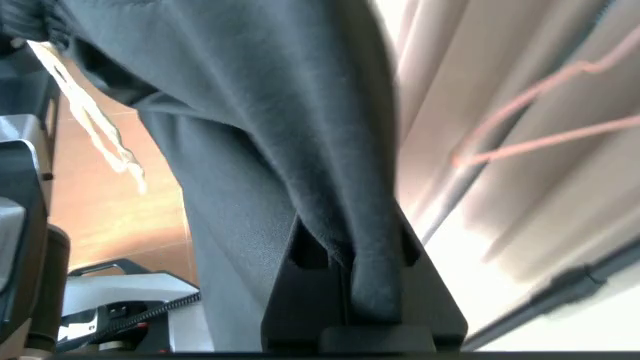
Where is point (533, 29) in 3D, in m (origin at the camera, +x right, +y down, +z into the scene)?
(0.456, -0.322, 0.680)

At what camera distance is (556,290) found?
1.304 ft

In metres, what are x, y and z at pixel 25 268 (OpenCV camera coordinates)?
(-0.302, 0.090, 0.329)

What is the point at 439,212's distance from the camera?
1.010 meters

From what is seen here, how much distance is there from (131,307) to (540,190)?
1039 mm

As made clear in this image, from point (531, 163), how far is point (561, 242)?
0.612 ft

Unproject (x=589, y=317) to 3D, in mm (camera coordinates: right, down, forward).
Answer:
(545, 274, 644)

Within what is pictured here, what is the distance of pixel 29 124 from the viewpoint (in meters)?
0.389

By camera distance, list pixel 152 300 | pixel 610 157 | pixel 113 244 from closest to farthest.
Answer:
1. pixel 610 157
2. pixel 152 300
3. pixel 113 244

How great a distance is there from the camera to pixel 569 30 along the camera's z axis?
0.609m

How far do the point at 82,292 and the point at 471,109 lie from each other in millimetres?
1155

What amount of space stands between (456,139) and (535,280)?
0.431m

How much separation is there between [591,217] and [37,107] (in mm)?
954

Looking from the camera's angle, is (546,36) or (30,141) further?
(546,36)

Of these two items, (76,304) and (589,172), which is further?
(76,304)

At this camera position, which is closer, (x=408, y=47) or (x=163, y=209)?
(x=408, y=47)

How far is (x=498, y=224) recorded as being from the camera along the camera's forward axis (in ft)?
2.734

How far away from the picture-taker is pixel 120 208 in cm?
127.7

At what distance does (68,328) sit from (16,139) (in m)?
0.600

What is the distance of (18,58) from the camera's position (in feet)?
1.445

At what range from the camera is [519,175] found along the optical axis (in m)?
0.748

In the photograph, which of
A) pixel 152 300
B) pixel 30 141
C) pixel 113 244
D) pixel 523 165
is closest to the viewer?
pixel 30 141

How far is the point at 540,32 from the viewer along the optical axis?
0.661m
